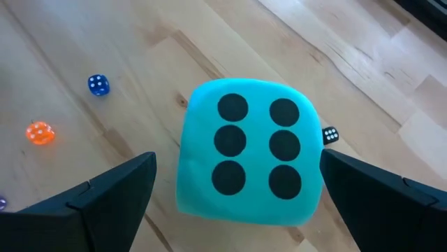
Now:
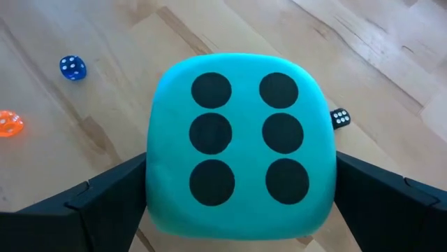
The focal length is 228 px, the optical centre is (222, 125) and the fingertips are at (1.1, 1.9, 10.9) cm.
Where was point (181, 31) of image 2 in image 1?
[194, 54]
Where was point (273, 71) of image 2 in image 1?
[281, 97]
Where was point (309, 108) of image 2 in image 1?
[306, 128]
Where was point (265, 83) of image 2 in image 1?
[274, 106]
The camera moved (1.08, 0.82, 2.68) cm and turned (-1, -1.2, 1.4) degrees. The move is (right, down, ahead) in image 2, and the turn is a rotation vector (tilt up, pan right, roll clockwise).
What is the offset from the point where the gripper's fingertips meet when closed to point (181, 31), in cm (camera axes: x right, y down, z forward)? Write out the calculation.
Same point in image 1: (194, 54)
Lens distortion: small
Without the rotation = (194, 54) rotated by (1, 1.2, -1.4) degrees = (197, 50)
Shift in y = 50 − 31 = 19 px
Pixels from centre = 50 − 125 = -75 px
Depth = (focal length × move down − pixels from centre × move ahead) / shift = (228 × 0.82 − (-75) × 2.68) / 19 = (186.96 − (-201)) / 19 = 387.96 / 19 = 20.4 cm
Right of the camera = (x − centre x) × depth / focal length = (181 − 222) × 20.4 / 228 = -3.7 cm
Down from the camera = (y − centre y) × depth / focal length = (31 − 125) × 20.4 / 228 = -8.4 cm
From the fingertips = (right, down, depth) − fingertips = (-3.7, -8.4, 20.4) − (1.1, 1.9, 10.9) = (-4.8, -10.3, 9.5) cm
Between the fingers? no
